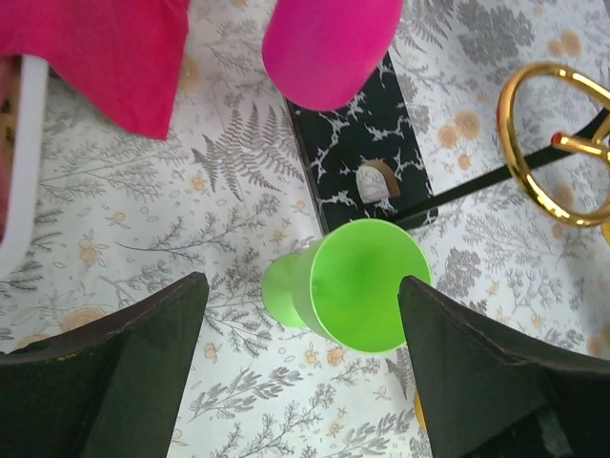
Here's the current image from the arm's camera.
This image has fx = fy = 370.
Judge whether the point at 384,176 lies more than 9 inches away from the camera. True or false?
True.
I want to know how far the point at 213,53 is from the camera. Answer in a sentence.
The scene depth at the point at 213,53 is 15.5 inches.
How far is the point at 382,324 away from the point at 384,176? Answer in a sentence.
Measured in 3D, the distance from the point at 382,324 to the point at 384,176 is 8.3 inches.
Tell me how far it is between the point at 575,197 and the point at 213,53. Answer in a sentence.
From the point at 575,197 to the point at 213,53 it is 20.8 inches.
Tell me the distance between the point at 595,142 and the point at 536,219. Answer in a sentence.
A string stretched from the point at 595,142 to the point at 536,219 would measure 13.9 inches.
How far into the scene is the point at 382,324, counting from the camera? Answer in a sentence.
The distance between the lens and the point at 382,324 is 9.6 inches.
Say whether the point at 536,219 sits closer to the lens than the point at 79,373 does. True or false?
False.
